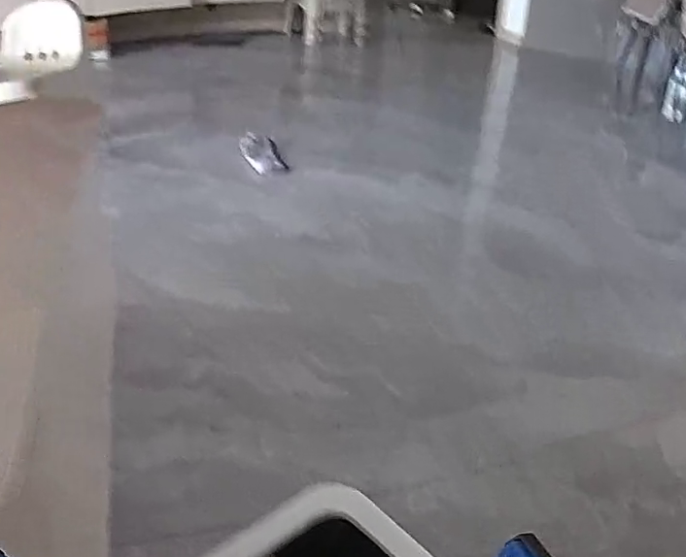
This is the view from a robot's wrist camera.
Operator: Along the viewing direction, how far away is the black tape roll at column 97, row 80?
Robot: Not in the image.
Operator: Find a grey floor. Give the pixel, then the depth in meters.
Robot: column 402, row 290, 1.11 meters
